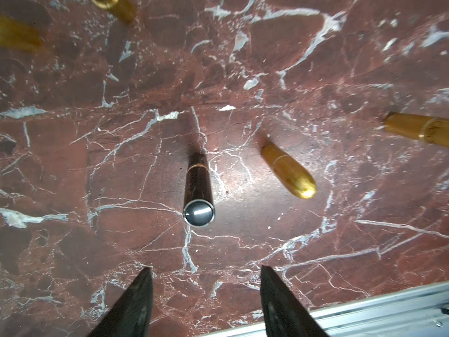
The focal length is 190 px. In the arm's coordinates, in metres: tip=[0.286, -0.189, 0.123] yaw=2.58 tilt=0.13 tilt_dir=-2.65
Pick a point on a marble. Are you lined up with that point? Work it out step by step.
Marble: at (71, 129)
Spot straight below the gripper: (200, 180)
Error right in the image: about -0.117 m
Error up in the image: about 0.051 m
Image right, in the arm's axes = (cos(yaw), sin(yaw)) = (cos(2.58), sin(2.58)) = (-0.846, 0.533)
Image up, in the arm's axes = (-sin(yaw), cos(yaw)) = (-0.533, -0.846)
Move = error right * image right + error up * image up = -0.117 * (-0.846, 0.533) + 0.051 * (-0.533, -0.846) = (0.072, -0.106) m
Target = tip + move = (0.286, -0.189) + (0.072, -0.106) = (0.358, -0.295) m
Length of the move = sqrt(0.072^2 + (-0.106)^2) = 0.128 m
Lined up (within 0.02 m)? 0.128 >= 0.02, so no
